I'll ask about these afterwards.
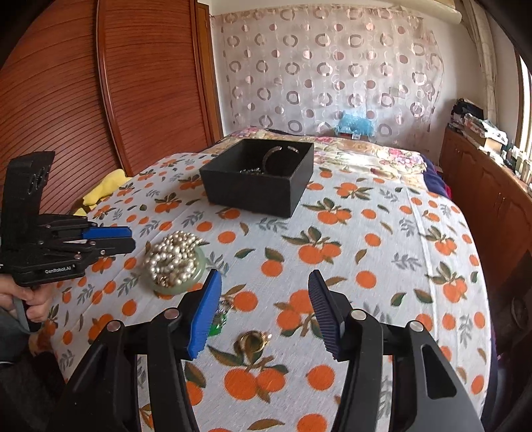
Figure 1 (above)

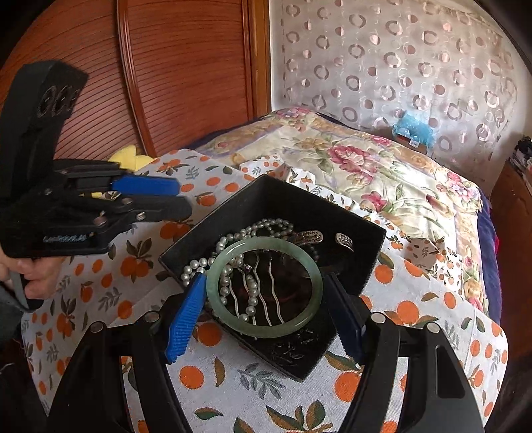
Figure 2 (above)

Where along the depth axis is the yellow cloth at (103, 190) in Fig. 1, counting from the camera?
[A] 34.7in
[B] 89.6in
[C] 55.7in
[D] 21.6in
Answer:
[D]
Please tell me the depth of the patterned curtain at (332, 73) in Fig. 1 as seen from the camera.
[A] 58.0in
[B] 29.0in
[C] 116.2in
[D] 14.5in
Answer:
[A]
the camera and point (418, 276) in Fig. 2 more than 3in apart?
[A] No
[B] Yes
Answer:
[B]
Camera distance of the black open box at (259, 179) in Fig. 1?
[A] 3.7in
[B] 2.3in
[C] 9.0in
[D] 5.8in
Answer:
[C]
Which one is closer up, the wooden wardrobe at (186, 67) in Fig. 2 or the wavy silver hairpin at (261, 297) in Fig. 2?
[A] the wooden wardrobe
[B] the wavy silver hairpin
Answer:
[B]
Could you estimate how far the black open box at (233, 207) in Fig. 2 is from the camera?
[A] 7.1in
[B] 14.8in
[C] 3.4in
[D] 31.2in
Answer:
[A]
